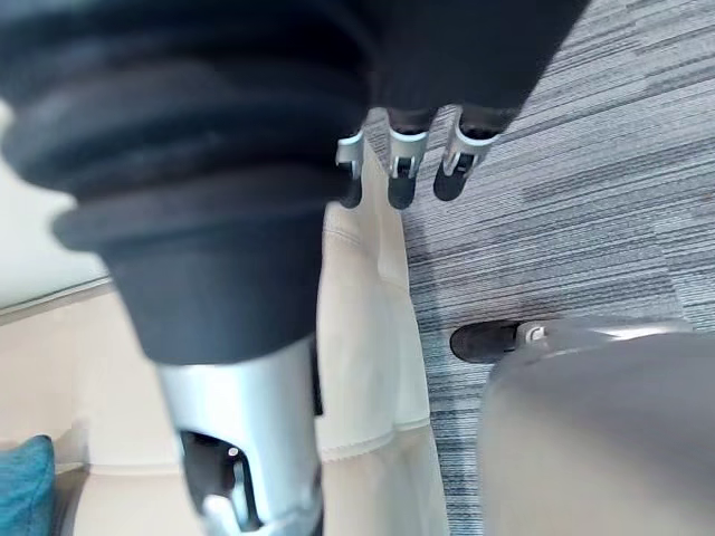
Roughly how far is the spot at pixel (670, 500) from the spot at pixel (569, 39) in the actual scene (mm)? 831
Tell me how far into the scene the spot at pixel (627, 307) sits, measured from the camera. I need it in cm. 50.9
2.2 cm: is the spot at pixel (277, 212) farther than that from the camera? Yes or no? Yes
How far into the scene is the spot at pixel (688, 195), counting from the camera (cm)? 51.1
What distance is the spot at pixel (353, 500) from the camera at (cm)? 26.0
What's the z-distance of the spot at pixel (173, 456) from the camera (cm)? 29.6
